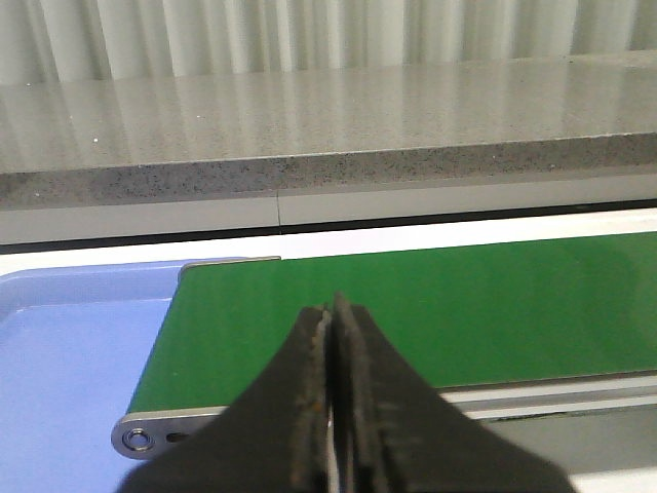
the spot at pixel <254, 260> vs the spot at pixel <368, 155> nearer: the spot at pixel <254, 260>
sensor-to-spot at pixel <46, 45> distance: 104 cm
the spot at pixel <227, 335> z-depth: 32 cm
